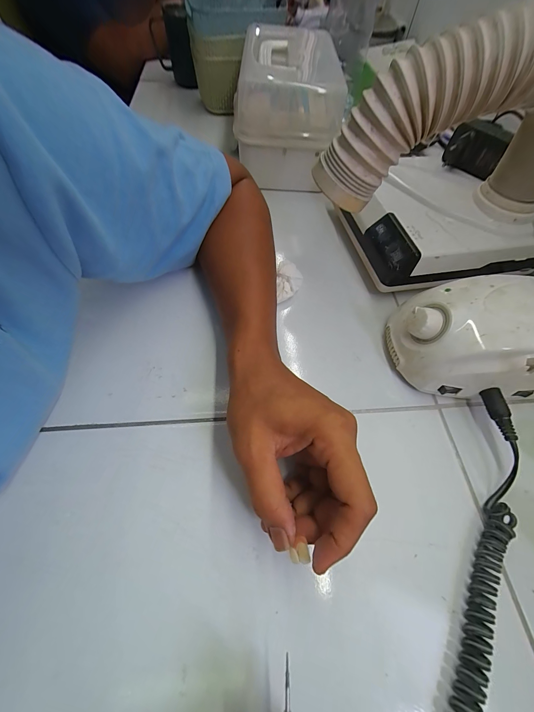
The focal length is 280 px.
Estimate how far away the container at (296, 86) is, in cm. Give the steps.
Opposite edges: (290, 26), (290, 147)
Actual size ≈ 17.7 cm
Size in the image = 147 − 26 = 121 px
Distance from the camera = focal length × actual size ÷ size in the image = 280 × 17.7 ÷ 121 = 41.0 cm
